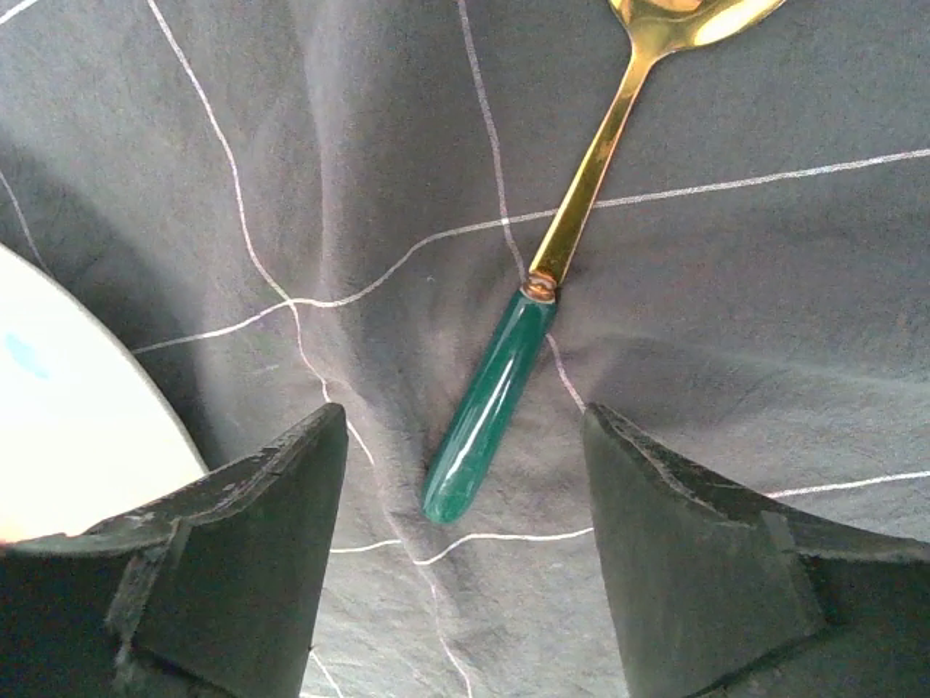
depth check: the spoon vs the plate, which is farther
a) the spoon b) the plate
b) the plate
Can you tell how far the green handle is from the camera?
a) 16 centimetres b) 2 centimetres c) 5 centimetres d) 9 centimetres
a) 16 centimetres
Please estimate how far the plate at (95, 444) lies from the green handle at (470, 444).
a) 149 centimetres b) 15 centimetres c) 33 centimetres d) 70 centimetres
b) 15 centimetres
